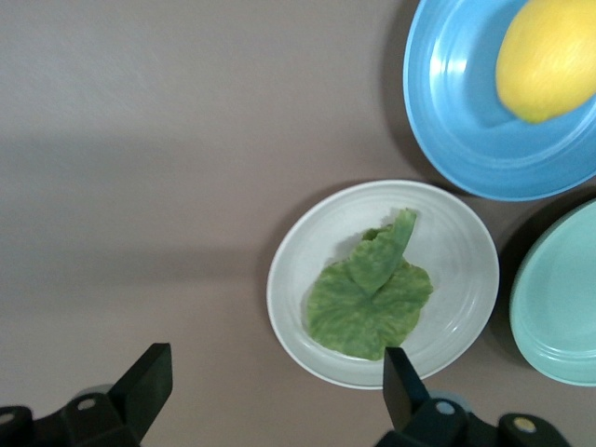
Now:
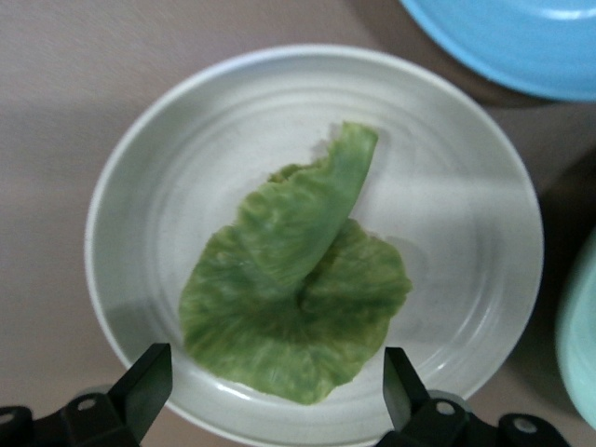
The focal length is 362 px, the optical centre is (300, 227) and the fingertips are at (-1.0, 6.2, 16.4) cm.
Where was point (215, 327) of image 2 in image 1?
[324, 317]
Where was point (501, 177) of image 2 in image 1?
[476, 235]
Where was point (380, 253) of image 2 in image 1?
[417, 273]
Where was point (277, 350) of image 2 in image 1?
[357, 330]
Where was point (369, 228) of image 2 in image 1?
[409, 260]
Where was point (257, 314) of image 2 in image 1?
[348, 309]
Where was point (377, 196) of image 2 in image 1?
[414, 243]
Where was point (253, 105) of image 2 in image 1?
[354, 201]
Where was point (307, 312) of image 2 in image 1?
[375, 307]
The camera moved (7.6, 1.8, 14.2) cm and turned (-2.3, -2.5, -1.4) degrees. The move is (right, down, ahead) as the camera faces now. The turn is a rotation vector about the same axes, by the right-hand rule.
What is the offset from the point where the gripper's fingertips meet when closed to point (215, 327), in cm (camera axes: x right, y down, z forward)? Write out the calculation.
In image 1: (324, 317)
Lens distortion: small
With the camera's turn undone = (324, 317) rotated by (2.3, 2.5, 1.4) degrees = (338, 303)
Disparity in x = 338 - 215 = 123 px
Pixels from centre = 338 - 300 = 38 px
Depth = (focal length * move right - pixels from centre * move ahead) / disparity = (362 * 7.6 - 38 * 14.2) / 123 = (2751.2 - 539.6) / 123 = 2211.6 / 123 = 18.0 cm
Right of the camera = (x - centre x) * depth / focal length = (215 - 300) * 18.0 / 362 = -4.2 cm
Down from the camera = (y - centre y) * depth / focal length = (327 - 227) * 18.0 / 362 = 5.0 cm
From the fingertips = (right, down, depth) - fingertips = (-4.2, 5.0, 18.0) - (-1.0, 6.2, 16.4) = (-3.2, -1.2, 1.6) cm
Between the fingers? no
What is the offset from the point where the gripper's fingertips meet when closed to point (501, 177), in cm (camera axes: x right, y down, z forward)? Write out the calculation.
In image 1: (476, 235)
Lens distortion: small
With the camera's turn undone = (476, 235) rotated by (2.3, 2.5, 1.4) degrees = (496, 225)
Disparity in y = 225 - 177 = 48 px
Pixels from centre = 225 - 227 = -2 px
Depth = (focal length * move down - pixels from centre * move ahead) / disparity = (362 * 1.8 - (-2) * 14.2) / 48 = (651.6 - (-28.4)) / 48 = 680 / 48 = 14.2 cm
Right of the camera = (x - centre x) * depth / focal length = (501 - 300) * 14.2 / 362 = 7.9 cm
Down from the camera = (y - centre y) * depth / focal length = (177 - 227) * 14.2 / 362 = -2.0 cm
From the fingertips = (right, down, depth) - fingertips = (7.9, -2.0, 14.2) - (-1.0, 6.2, 16.4) = (8.9, -8.2, -2.2) cm
Between the fingers? no
